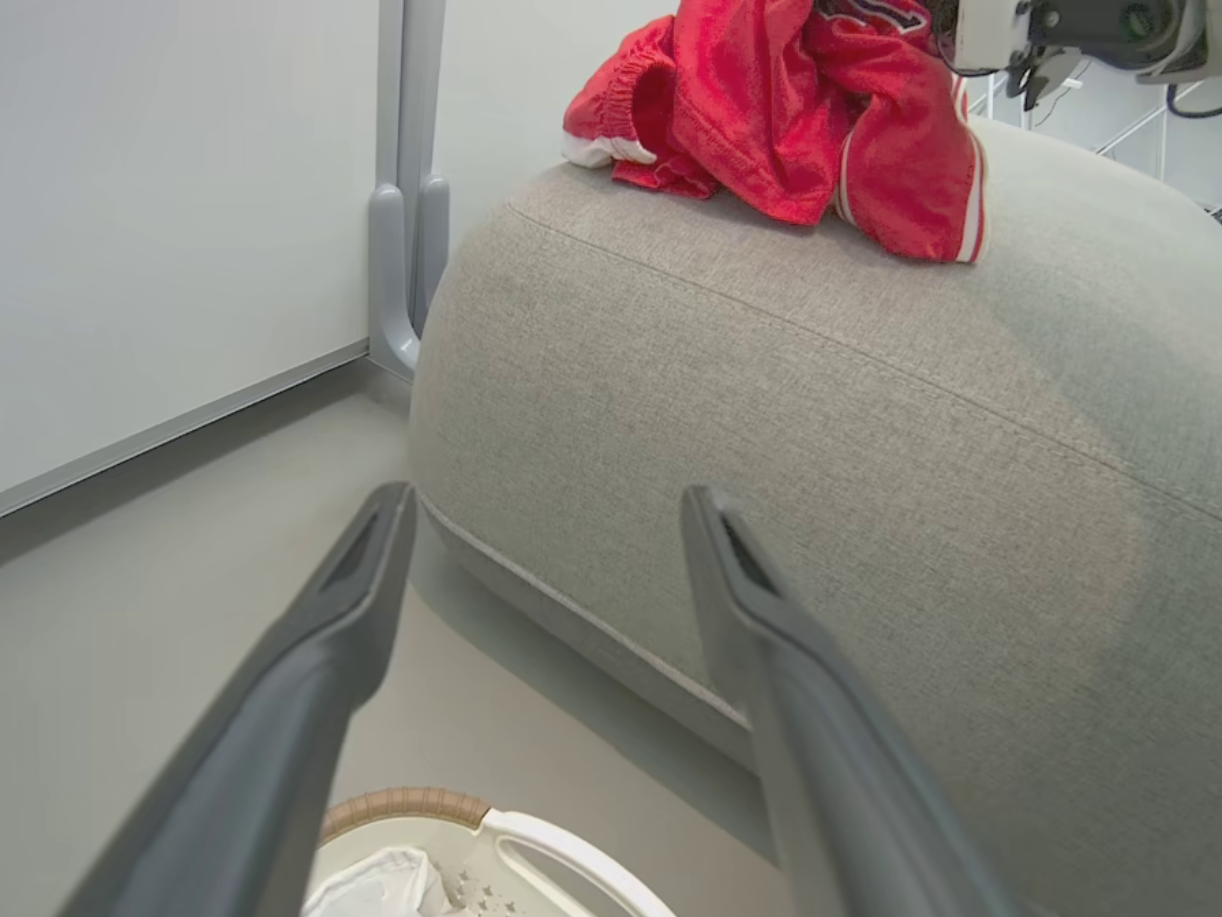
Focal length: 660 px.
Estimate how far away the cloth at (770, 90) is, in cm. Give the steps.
Actual span ~ 19.1 cm
Endpoints: (618, 51), (980, 146)
Span in pixels = sqrt((980 - 618)**2 + (146 - 51)**2) = 374 px
Distance = focal length * actual span / span in pixels = 660 * 19.1 / 374 = 33.7 cm
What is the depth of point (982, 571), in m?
0.282
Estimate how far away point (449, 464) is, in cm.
44.9
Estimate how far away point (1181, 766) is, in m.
0.262
